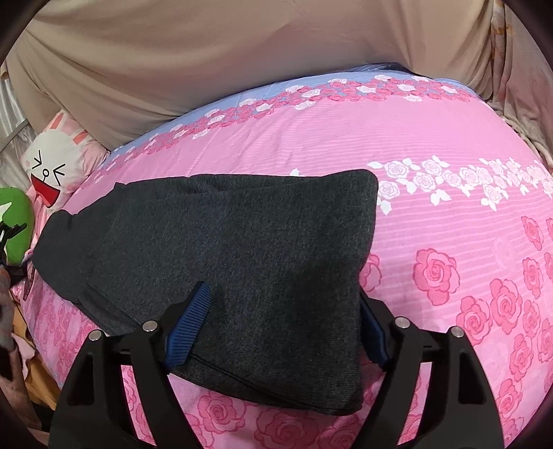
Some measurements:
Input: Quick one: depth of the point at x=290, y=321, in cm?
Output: 10.3 centimeters.
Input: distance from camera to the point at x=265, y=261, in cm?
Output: 13.4 centimeters.
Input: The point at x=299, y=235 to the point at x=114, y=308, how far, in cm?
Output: 17.7 centimeters.
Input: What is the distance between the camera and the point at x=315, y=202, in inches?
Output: 5.8 inches.
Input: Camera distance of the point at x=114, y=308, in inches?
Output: 5.5 inches.
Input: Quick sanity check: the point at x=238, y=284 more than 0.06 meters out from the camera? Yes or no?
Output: Yes.
